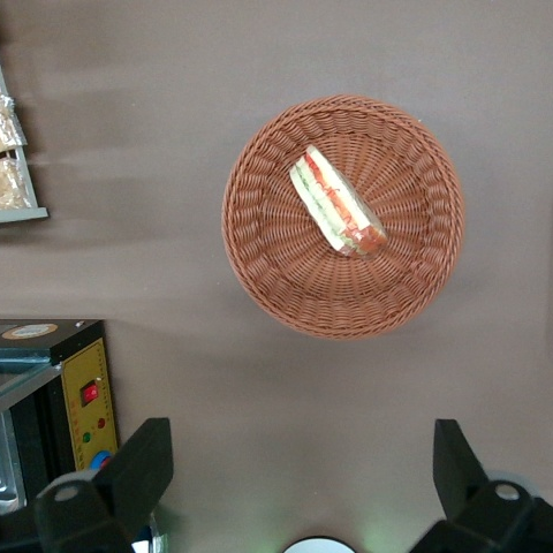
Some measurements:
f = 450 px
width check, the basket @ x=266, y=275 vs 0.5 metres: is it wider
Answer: No.
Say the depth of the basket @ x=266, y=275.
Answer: I'd say 584 millimetres.
